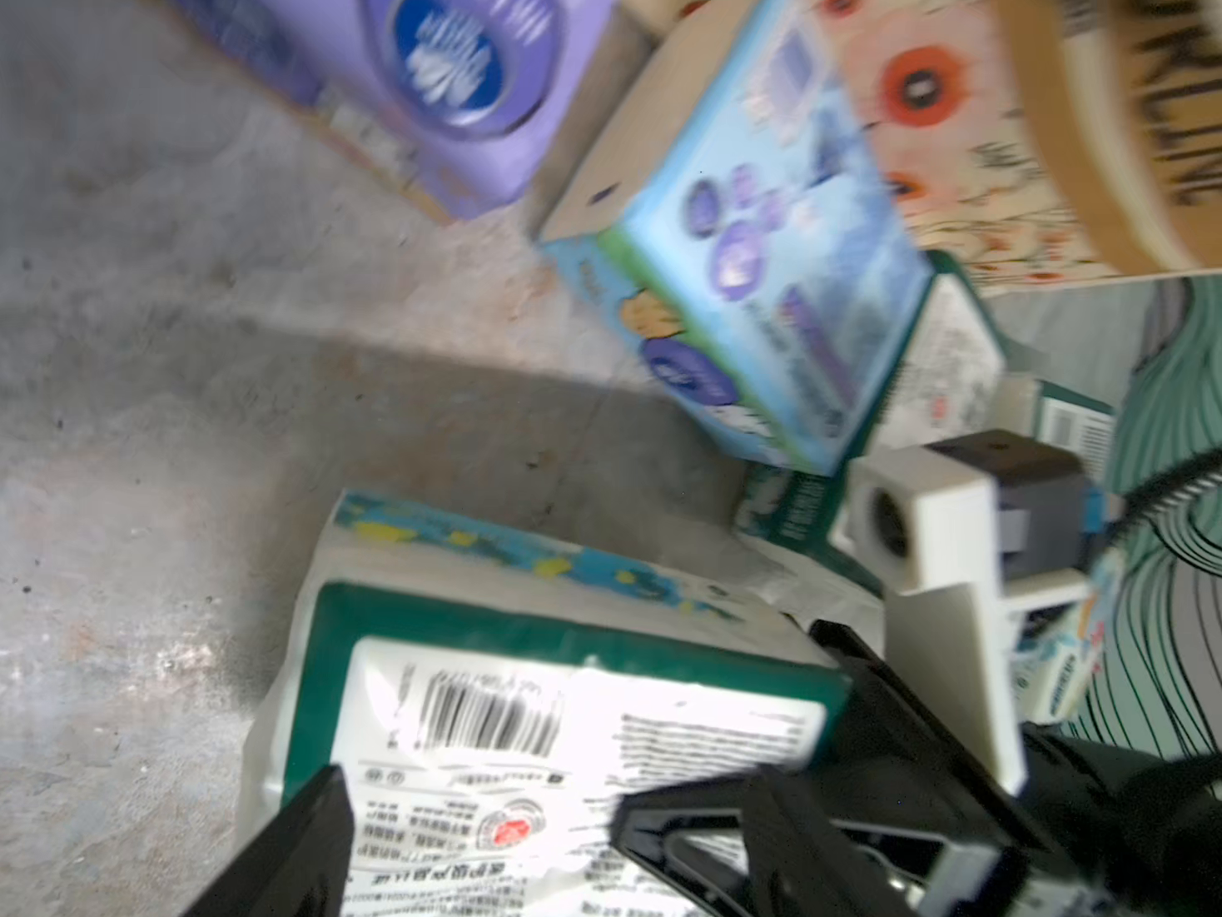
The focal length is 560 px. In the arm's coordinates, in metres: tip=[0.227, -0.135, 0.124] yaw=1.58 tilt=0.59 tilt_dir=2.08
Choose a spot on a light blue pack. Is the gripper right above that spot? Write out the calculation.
Light blue pack: at (727, 233)
Where the gripper would land: (470, 682)
Error right in the picture ≈ 0.096 m
Error up in the picture ≈ 0.099 m
Picture right, in the arm's axes = (cos(yaw), sin(yaw)) = (cos(1.58), sin(1.58)) = (-0.009, 1.000)
Picture up, in the arm's axes = (-sin(yaw), cos(yaw)) = (-1.000, -0.009)
Move = error right * picture right + error up * picture up = 0.096 * (-0.009, 1.000) + 0.099 * (-1.000, -0.009) = (-0.100, 0.095) m
Goal = tip + move = (0.227, -0.135) + (-0.100, 0.095) = (0.127, -0.040) m
Distance to move = sqrt((-0.100)^2 + 0.095^2) = 0.138 m
Lined up (within 0.02 m)? 0.138 >= 0.02, so no
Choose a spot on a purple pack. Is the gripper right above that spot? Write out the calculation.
Purple pack: at (433, 52)
Where the gripper would land: (470, 682)
Error right in the picture ≈ 0.005 m (as if seen from straight overhead; perspective puts the point's pixel left of the landing spot)
Error up in the picture ≈ 0.127 m
Picture right, in the arm's axes = (cos(yaw), sin(yaw)) = (cos(1.58), sin(1.58)) = (-0.009, 1.000)
Picture up, in the arm's axes = (-sin(yaw), cos(yaw)) = (-1.000, -0.009)
Move = error right * picture right + error up * picture up = 0.005 * (-0.009, 1.000) + 0.127 * (-1.000, -0.009) = (-0.127, 0.004) m
Goal = tip + move = (0.227, -0.135) + (-0.127, 0.004) = (0.100, -0.131) m
Distance to move = sqrt((-0.127)^2 + 0.004^2) = 0.127 m
Lined up (within 0.02 m)? 0.127 >= 0.02, so no
